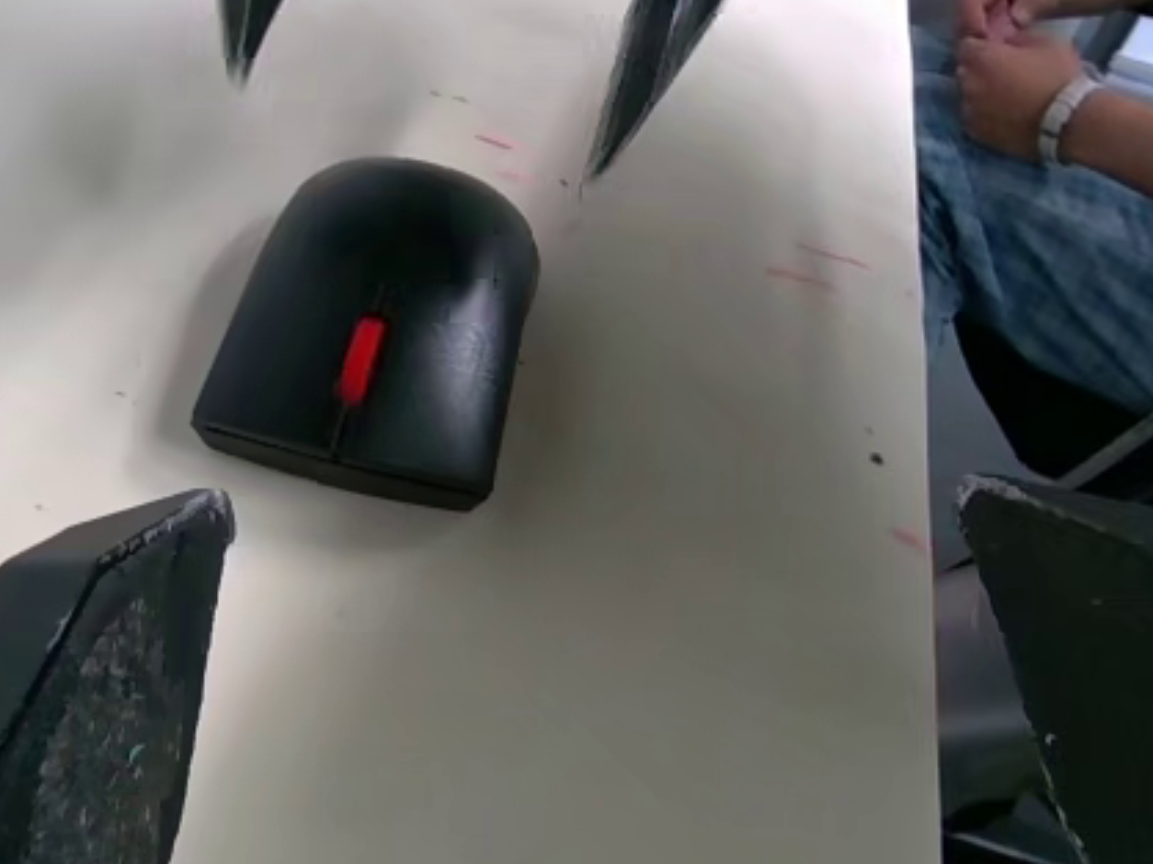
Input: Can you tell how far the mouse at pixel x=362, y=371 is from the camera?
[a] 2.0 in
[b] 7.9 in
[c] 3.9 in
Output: b
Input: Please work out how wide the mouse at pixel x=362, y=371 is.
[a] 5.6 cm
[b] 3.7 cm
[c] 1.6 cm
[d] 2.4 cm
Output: a
